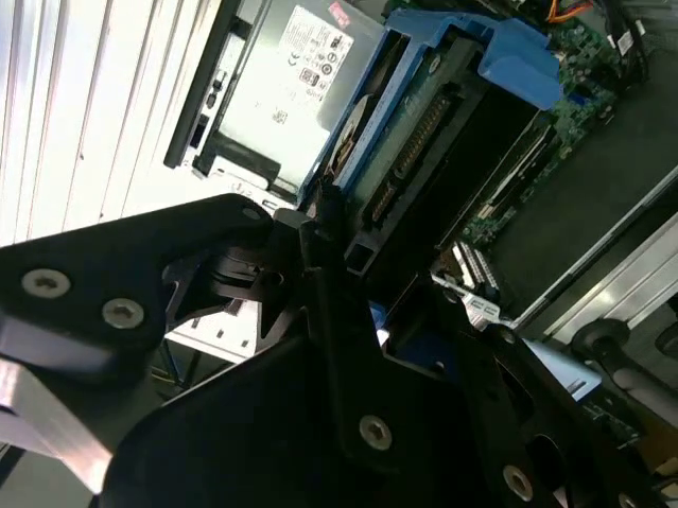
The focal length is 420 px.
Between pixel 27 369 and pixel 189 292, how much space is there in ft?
0.130

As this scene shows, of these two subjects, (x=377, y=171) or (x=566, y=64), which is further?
(x=566, y=64)

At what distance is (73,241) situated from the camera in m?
0.075

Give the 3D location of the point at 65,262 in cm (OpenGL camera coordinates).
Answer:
(-4.6, -0.1, -7.0)

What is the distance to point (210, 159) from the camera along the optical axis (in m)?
0.308

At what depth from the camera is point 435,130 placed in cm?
10.8

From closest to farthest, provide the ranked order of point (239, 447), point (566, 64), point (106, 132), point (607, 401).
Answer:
1. point (239, 447)
2. point (566, 64)
3. point (106, 132)
4. point (607, 401)

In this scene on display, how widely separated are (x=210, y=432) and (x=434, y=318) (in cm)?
6.9

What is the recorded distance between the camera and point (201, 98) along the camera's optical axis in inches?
11.17

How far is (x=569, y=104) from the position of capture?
0.429 metres

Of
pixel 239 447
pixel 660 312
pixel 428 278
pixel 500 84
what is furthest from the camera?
pixel 660 312

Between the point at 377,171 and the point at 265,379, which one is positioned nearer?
the point at 265,379

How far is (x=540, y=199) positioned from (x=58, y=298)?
48.7 cm

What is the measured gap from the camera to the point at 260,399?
69 mm

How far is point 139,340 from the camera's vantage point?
0.213ft

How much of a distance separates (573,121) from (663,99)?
0.082 meters

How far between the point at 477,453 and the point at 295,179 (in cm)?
27.9

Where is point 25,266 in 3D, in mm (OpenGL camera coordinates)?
(-50, -2, -67)

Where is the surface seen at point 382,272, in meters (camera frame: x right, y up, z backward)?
(0.013, -0.005, -0.126)

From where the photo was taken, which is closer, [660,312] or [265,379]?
[265,379]

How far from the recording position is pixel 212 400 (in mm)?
65

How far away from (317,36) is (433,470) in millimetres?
272

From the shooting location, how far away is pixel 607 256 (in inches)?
13.61
